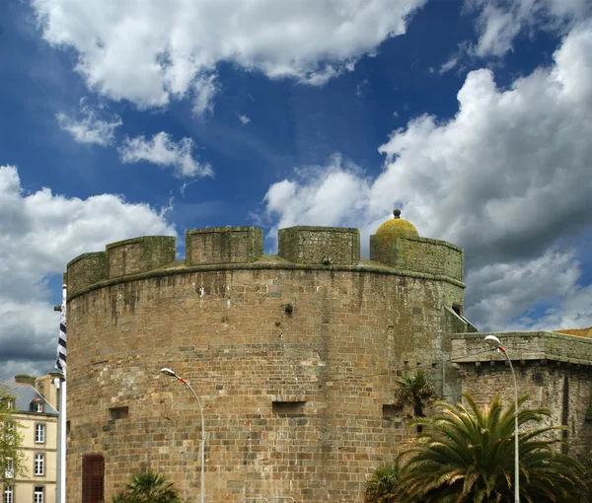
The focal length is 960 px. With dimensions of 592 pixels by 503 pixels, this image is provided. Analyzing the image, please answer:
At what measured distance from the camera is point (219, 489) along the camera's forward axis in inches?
1056

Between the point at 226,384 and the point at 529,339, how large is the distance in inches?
346

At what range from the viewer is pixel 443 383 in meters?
28.7

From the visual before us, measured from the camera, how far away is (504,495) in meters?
23.4

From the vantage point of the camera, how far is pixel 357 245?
29.1 metres

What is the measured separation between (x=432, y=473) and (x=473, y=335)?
5.92 m

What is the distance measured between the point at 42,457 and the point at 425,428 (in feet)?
114

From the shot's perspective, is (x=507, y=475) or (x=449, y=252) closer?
(x=507, y=475)

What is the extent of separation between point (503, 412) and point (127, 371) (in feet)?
36.2

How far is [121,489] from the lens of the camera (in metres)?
28.0

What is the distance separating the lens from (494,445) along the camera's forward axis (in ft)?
77.3

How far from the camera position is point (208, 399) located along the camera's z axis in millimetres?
27453

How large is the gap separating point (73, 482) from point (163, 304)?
6.69m

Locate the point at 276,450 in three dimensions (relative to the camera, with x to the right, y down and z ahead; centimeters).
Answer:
(-54, 555, 2695)

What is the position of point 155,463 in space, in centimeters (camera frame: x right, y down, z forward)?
(-404, 609, 2775)

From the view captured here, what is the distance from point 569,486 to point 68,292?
57.5 feet

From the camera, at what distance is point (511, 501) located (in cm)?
2319

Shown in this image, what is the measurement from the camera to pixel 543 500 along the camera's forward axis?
23547 millimetres

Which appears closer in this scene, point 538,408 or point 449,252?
point 538,408

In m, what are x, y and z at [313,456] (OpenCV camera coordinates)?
(0.48, 5.72, 26.95)

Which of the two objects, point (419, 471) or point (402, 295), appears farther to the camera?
point (402, 295)
